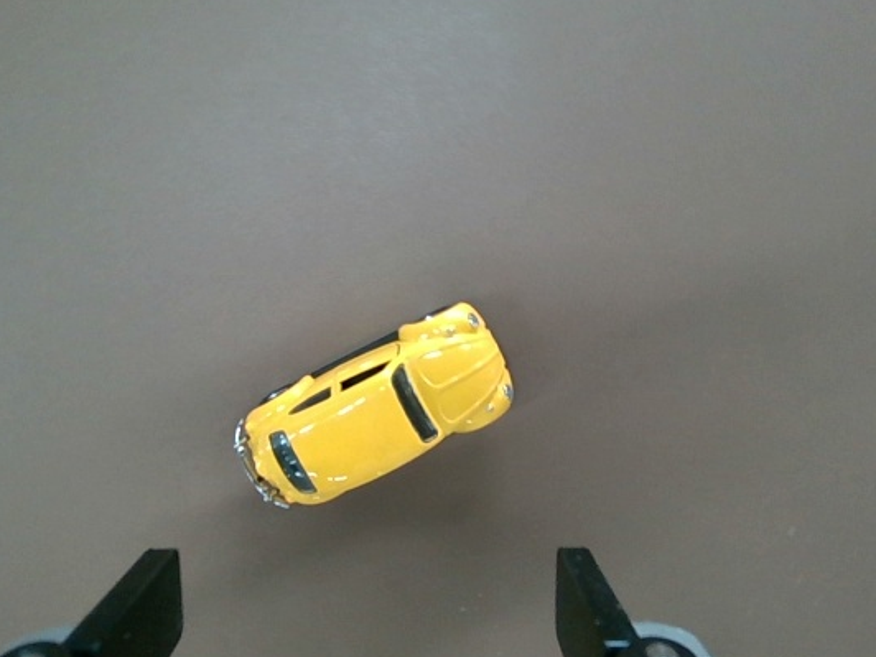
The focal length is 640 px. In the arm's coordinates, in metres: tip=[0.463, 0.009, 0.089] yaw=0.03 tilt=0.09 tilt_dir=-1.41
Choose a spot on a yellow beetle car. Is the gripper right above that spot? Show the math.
Yellow beetle car: at (330, 433)
Going straight down, the gripper lands at: (379, 459)
Gap right in the picture ~ -0.017 m
Gap up in the picture ~ 0.011 m
Picture right, in the arm's axes = (cos(yaw), sin(yaw)) = (cos(0.03), sin(0.03)) = (1.000, 0.030)
Picture up, in the arm's axes = (-sin(yaw), cos(yaw)) = (-0.030, 1.000)
Move = gap right * picture right + gap up * picture up = -0.017 * (1.000, 0.030) + 0.011 * (-0.030, 1.000) = (-0.017, 0.010) m
New position = tip + move = (0.463, 0.009) + (-0.017, 0.010) = (0.446, 0.019) m
Length of the move = sqrt((-0.017)**2 + 0.010**2) = 0.01972 m
Lined up (within 0.02 m)? 0.01972 < 0.02, so yes
